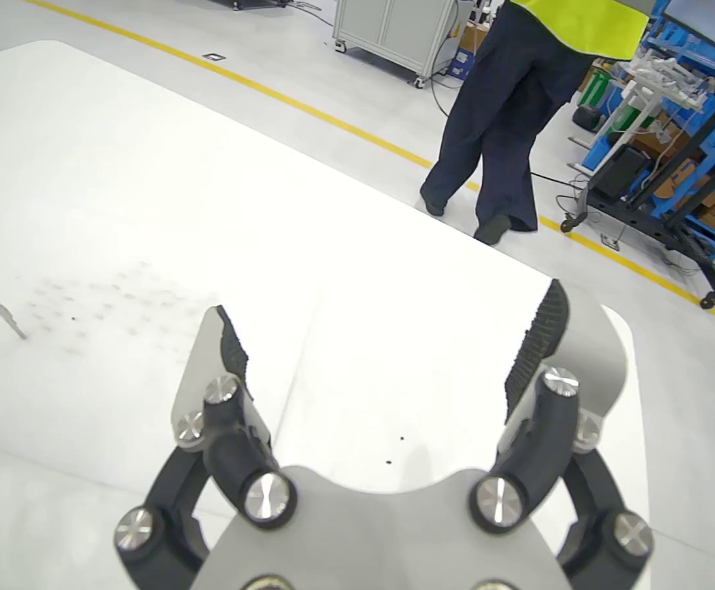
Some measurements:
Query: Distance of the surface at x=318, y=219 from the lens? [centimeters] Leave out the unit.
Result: 35.5
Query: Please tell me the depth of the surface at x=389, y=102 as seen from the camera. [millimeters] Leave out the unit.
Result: 2410
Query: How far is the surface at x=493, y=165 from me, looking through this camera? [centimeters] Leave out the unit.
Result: 128.0
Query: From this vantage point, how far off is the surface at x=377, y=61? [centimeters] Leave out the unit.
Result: 296.9
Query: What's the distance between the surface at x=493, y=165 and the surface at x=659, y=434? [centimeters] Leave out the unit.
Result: 125.7
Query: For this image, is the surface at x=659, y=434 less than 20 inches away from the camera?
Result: Nope.
